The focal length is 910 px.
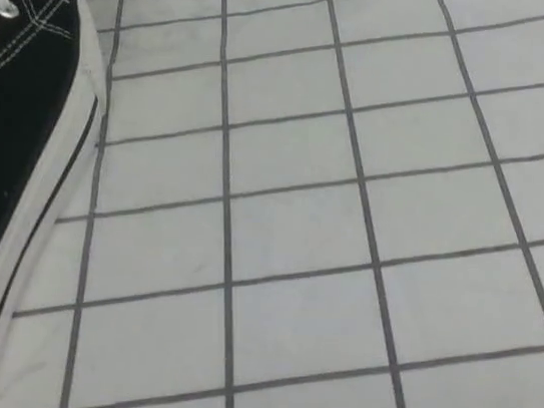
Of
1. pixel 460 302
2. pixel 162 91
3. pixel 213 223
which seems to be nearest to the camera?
pixel 460 302

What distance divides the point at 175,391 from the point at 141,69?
15.8 cm

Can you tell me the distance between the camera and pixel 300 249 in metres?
0.294

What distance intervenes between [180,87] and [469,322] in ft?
0.520

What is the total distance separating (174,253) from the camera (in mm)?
301

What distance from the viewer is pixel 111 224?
31.5 centimetres

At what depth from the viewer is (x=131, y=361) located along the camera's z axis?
0.897ft

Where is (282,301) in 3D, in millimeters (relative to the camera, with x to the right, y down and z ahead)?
(3, 30, 280)

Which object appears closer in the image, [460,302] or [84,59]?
[460,302]

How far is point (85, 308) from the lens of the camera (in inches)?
11.42

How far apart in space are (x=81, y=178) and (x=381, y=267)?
0.118 m

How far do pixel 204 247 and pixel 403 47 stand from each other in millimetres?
124

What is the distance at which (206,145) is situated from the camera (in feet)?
1.103

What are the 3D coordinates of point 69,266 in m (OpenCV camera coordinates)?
(-0.066, 0.020, 0.304)

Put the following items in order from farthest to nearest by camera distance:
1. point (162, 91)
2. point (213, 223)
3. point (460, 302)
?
point (162, 91) → point (213, 223) → point (460, 302)

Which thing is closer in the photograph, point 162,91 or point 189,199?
point 189,199

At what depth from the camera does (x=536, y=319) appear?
26.2 centimetres

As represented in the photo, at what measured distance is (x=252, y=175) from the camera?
1.057 feet

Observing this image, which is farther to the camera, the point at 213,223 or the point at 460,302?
the point at 213,223

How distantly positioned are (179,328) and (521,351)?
0.101m

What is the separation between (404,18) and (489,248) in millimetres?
132

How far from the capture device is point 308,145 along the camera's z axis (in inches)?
12.93

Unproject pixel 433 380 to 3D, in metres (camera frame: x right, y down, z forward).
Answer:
(0.045, 0.049, 0.253)
